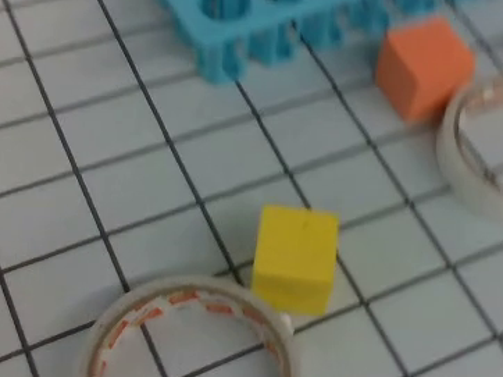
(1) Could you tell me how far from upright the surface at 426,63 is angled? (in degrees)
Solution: 87
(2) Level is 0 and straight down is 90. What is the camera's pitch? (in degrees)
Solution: 55
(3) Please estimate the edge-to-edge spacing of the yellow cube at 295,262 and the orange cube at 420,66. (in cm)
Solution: 9.6
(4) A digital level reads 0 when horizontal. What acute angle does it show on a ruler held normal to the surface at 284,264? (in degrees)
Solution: 86
